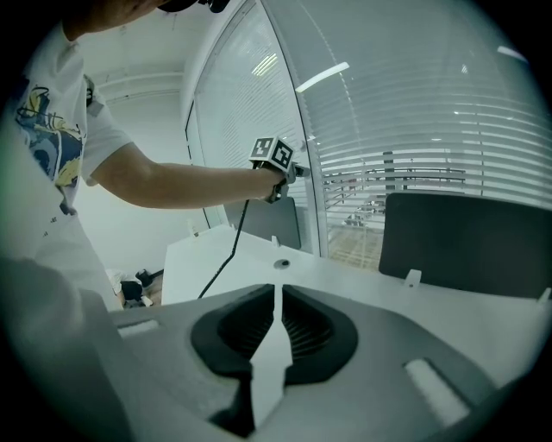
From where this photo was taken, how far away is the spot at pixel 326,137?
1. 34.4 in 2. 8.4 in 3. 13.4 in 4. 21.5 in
3
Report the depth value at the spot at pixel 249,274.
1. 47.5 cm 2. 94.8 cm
1
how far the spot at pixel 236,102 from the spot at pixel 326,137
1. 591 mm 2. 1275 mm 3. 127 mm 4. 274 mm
1
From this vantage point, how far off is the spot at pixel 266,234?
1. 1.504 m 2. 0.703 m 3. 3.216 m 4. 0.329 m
2
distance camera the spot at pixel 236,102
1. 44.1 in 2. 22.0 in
2
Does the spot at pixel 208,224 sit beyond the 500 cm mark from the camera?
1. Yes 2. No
2
